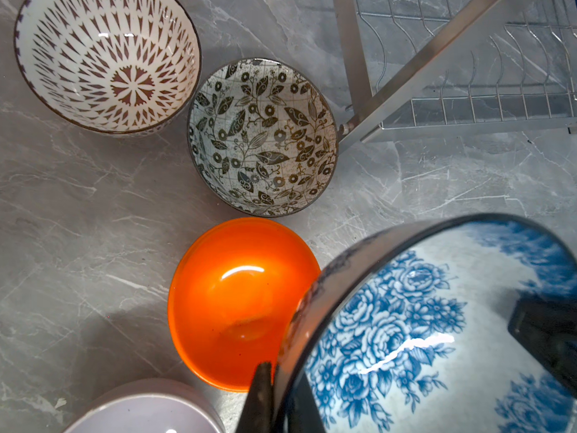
depth check: the spot at pixel [30, 3] beyond the spot at pixel [531, 162]? Yes or no?

No.

is the spot at pixel [144, 248] behind the spot at pixel [465, 273] depth-wise
Yes or no?

Yes.

Roughly how far is the spot at pixel [144, 248] from the spot at pixel [30, 3] in the actual scene? (Unit: inches) Just the number.

6.7

What's the depth to the spot at pixel [29, 424]? (Unit: inches) Just the number.

7.7

So how far away from us is the spot at pixel [161, 167] in this picture? (Unit: inches) Just the number.

9.5

Need depth of the spot at pixel [523, 258] from the camera. (Unit: inches) Just the number.

4.1

Measure how far the spot at pixel [531, 162] and the spot at pixel [161, 167] are from each other. (Unit: inches) Just the number.

17.7

Distance, the spot at pixel [523, 258] to the spot at pixel [29, 424]? (Unit: inches) Just the number.

12.4

